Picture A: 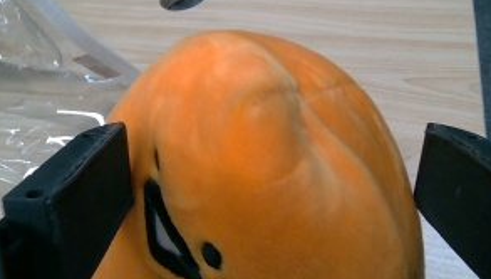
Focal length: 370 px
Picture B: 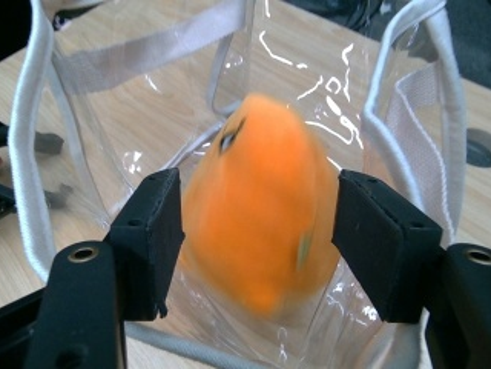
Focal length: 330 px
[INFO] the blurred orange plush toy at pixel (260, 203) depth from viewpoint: 0.181 m
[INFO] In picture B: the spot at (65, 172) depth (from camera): 0.356 m
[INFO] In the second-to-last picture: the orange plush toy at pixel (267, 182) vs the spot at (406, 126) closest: the orange plush toy at pixel (267, 182)
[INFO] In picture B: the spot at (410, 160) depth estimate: 0.169 m
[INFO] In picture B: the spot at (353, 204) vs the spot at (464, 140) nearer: the spot at (353, 204)
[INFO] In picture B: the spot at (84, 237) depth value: 0.313 m
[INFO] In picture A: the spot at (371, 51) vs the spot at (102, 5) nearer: the spot at (371, 51)
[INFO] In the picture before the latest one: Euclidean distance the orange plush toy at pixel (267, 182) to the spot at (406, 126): 0.181 m
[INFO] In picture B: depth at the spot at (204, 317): 0.269 m
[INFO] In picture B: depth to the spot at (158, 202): 0.085 m
